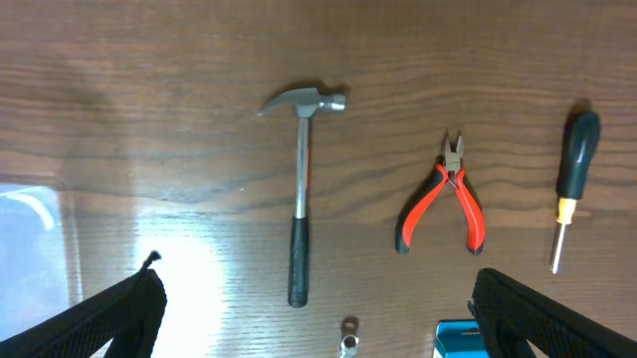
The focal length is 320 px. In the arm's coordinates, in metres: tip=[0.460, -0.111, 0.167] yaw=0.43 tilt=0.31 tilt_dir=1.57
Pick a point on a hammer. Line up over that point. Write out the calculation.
Hammer: at (301, 200)
Spot straight below the gripper: (288, 188)
Offset right in the image ≈ 0.009 m
Offset up in the image ≈ -0.010 m
Image right, in the arm's axes = (cos(yaw), sin(yaw)) = (cos(0.43), sin(0.43)) = (0.909, 0.417)
Image up, in the arm's axes = (-sin(yaw), cos(yaw)) = (-0.417, 0.909)
Move = offset right · image right + offset up · image up = 0.009 · (0.909, 0.417) + (-0.010) · (-0.417, 0.909) = (0.012, -0.005) m
New position = tip + move = (0.460, -0.111) + (0.012, -0.005) = (0.472, -0.116) m
Distance to move = √(0.012² + (-0.005)²) = 0.013 m
Already lined up (within 0.02 m)? 0.013 < 0.02, so yes
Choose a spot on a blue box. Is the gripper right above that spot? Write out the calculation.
Blue box: at (458, 341)
Spot straight below the gripper: (288, 188)
Offset right in the image ≈ 0.157 m
Offset up in the image ≈ -0.149 m
Image right, in the arm's axes = (cos(yaw), sin(yaw)) = (cos(0.43), sin(0.43)) = (0.909, 0.417)
Image up, in the arm's axes = (-sin(yaw), cos(yaw)) = (-0.417, 0.909)
Move = offset right · image right + offset up · image up = 0.157 · (0.909, 0.417) + (-0.149) · (-0.417, 0.909) = (0.205, -0.070) m
New position = tip + move = (0.460, -0.111) + (0.205, -0.070) = (0.665, -0.181) m
Distance to move = √(0.205² + (-0.070)²) = 0.217 m
Lined up (within 0.02 m)? 0.217 ≥ 0.02, so no
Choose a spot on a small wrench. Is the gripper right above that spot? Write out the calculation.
Small wrench: at (347, 342)
Spot straight below the gripper: (288, 188)
Offset right in the image ≈ 0.053 m
Offset up in the image ≈ -0.149 m
Image right, in the arm's axes = (cos(yaw), sin(yaw)) = (cos(0.43), sin(0.43)) = (0.909, 0.417)
Image up, in the arm's axes = (-sin(yaw), cos(yaw)) = (-0.417, 0.909)
Move = offset right · image right + offset up · image up = 0.053 · (0.909, 0.417) + (-0.149) · (-0.417, 0.909) = (0.110, -0.113) m
New position = tip + move = (0.460, -0.111) + (0.110, -0.113) = (0.570, -0.224) m
Distance to move = √(0.110² + (-0.113)²) = 0.158 m
Lined up (within 0.02 m)? 0.158 ≥ 0.02, so no
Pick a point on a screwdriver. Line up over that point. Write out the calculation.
Screwdriver: at (572, 179)
Spot straight below the gripper: (288, 188)
Offset right in the image ≈ 0.245 m
Offset up in the image ≈ 0.006 m
Image right, in the arm's axes = (cos(yaw), sin(yaw)) = (cos(0.43), sin(0.43)) = (0.909, 0.417)
Image up, in the arm's axes = (-sin(yaw), cos(yaw)) = (-0.417, 0.909)
Move = offset right · image right + offset up · image up = 0.245 · (0.909, 0.417) + 0.006 · (-0.417, 0.909) = (0.220, 0.108) m
New position = tip + move = (0.460, -0.111) + (0.220, 0.108) = (0.680, -0.003) m
Distance to move = √(0.220² + 0.108²) = 0.245 m
Already lined up (within 0.02 m)? 0.245 ≥ 0.02, so no
